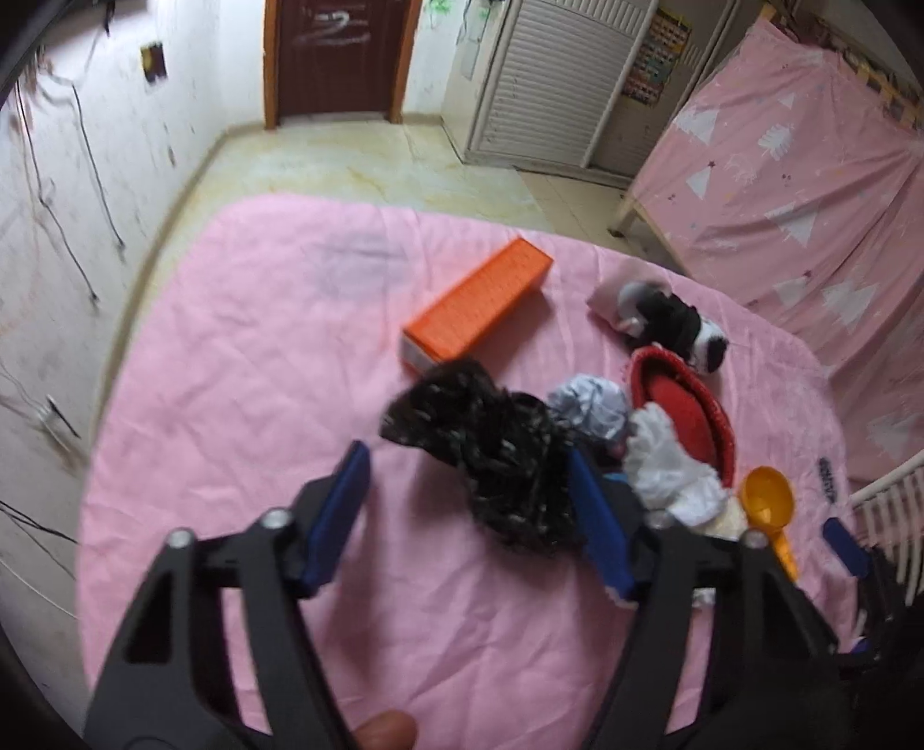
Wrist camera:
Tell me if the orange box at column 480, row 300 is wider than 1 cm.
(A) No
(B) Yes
(B)
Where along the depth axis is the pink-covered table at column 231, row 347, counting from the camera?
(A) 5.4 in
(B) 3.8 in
(A)
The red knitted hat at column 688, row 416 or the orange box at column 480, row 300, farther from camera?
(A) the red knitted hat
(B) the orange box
(B)
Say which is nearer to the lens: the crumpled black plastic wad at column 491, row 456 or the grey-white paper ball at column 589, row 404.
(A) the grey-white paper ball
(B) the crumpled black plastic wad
(B)
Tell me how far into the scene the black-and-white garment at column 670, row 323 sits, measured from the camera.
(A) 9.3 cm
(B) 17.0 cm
(B)
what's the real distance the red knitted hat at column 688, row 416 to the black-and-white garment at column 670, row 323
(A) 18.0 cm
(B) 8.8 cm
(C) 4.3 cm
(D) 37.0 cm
(B)
